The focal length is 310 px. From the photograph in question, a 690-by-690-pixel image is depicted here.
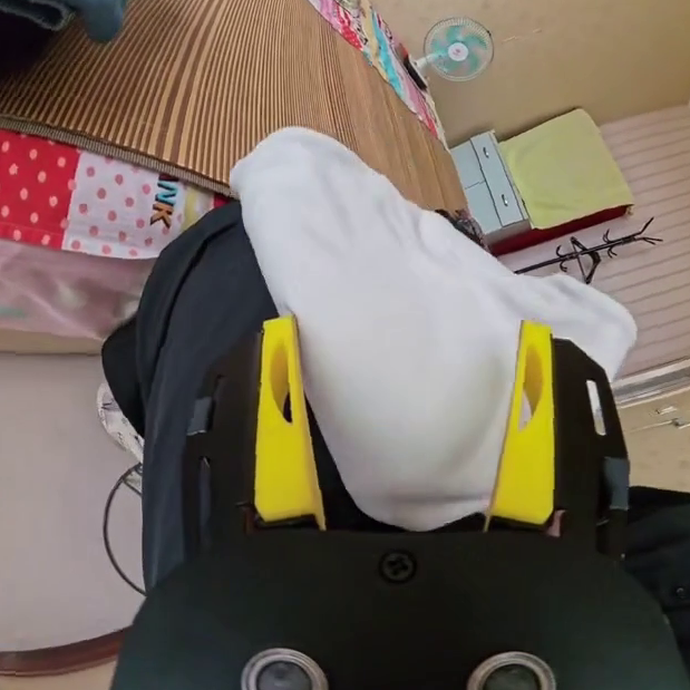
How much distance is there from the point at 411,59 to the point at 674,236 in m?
2.898

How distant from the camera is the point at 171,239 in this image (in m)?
0.342

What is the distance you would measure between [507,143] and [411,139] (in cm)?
214.6

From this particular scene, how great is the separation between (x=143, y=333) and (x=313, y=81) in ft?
2.314

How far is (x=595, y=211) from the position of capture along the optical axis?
201.3 cm

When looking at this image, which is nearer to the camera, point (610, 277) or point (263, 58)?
point (263, 58)

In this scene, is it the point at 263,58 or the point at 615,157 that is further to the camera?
the point at 615,157

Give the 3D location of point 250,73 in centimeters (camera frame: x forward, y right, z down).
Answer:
(43.3, -20.1, -47.6)

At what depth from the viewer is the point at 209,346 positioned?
0.267 m

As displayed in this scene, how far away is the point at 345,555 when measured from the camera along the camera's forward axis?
0.169 feet

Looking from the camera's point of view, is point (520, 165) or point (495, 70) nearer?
point (495, 70)

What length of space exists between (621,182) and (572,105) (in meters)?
0.918

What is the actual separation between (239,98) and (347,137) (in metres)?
0.352

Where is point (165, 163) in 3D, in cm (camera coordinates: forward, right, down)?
(29.5, -21.3, -19.4)

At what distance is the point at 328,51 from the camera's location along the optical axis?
2.365 ft

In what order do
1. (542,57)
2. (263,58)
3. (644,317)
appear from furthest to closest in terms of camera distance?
1. (644,317)
2. (542,57)
3. (263,58)

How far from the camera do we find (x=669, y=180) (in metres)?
1.683

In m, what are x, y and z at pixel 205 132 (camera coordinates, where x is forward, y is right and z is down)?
(0.346, -0.200, -0.272)

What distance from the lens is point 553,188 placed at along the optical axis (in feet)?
7.218

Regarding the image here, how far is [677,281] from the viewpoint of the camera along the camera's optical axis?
71.31 inches

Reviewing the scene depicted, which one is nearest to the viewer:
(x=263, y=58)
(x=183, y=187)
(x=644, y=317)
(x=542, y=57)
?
(x=183, y=187)

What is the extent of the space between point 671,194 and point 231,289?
3.783 meters

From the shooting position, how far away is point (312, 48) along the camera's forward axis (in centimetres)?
64.9
